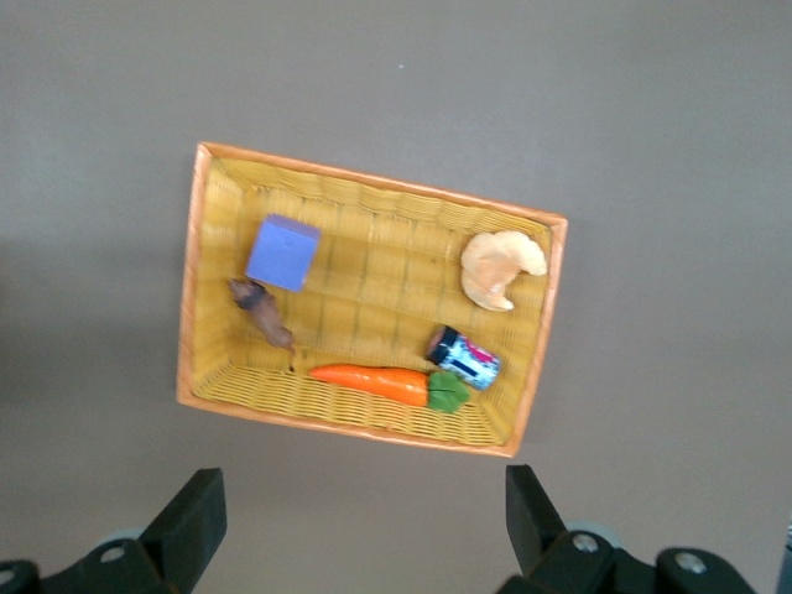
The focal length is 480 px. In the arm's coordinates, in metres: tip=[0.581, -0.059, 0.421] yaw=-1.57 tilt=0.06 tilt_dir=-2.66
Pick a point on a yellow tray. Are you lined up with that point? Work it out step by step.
Yellow tray: at (198, 272)
Spot straight below the gripper: (375, 289)
Offset right in the picture ≈ -0.184 m
Offset up in the picture ≈ 0.030 m
Picture right, in the arm's axes = (cos(yaw), sin(yaw)) = (cos(-1.57), sin(-1.57)) = (0.001, -1.000)
Picture up, in the arm's axes = (-sin(yaw), cos(yaw)) = (1.000, 0.001)
Move = offset right × picture right + offset up × picture up = -0.184 × (0.001, -1.000) + 0.030 × (1.000, 0.001) = (0.030, 0.184) m
Goal = tip + move = (0.581, -0.059) + (0.030, 0.184) = (0.611, 0.125) m
Distance to move = √(0.030² + 0.184²) = 0.186 m
Lined up (within 0.02 m)? 0.186 ≥ 0.02, so no
